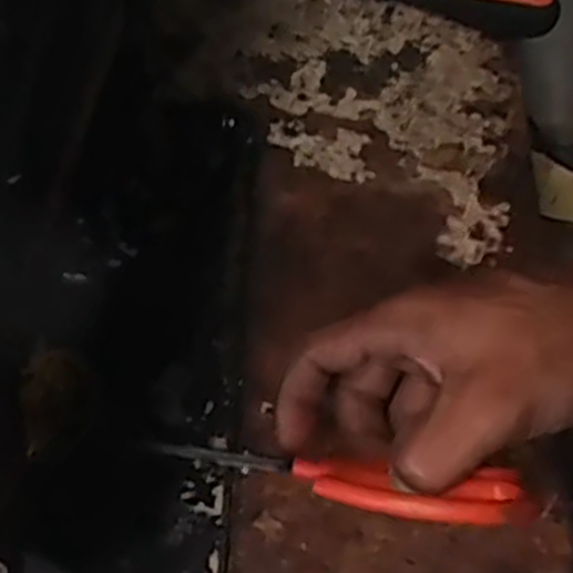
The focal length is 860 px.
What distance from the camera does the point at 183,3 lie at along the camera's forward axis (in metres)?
0.51

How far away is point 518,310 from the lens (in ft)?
1.04

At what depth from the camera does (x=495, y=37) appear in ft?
1.73

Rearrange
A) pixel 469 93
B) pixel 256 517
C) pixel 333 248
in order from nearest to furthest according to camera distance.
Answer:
pixel 256 517 → pixel 333 248 → pixel 469 93

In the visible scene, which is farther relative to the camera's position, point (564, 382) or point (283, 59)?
point (283, 59)

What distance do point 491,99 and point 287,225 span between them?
5.67 inches

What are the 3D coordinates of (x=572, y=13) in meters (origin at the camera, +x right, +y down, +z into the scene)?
(0.387, -0.373, 1.215)

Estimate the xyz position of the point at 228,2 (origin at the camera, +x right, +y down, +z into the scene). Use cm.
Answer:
(-3.6, -17.7, 53.1)

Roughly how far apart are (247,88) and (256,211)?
82 mm

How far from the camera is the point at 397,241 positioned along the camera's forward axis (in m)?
0.46

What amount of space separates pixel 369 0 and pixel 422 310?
0.896ft

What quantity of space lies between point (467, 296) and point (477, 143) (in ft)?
0.61

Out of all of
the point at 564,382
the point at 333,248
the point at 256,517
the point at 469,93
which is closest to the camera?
the point at 564,382

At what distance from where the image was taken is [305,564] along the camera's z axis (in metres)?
0.38

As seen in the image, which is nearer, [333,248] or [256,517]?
[256,517]

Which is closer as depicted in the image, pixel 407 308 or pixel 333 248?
pixel 407 308

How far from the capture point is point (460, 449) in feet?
1.00

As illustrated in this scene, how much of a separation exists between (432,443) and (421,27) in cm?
30.6

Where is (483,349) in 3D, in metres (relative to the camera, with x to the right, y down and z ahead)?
(0.069, 0.022, 0.313)

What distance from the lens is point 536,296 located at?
31.7 centimetres

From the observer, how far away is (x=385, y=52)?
0.52 m

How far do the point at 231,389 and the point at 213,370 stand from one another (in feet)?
0.04

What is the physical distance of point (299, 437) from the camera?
1.194 feet
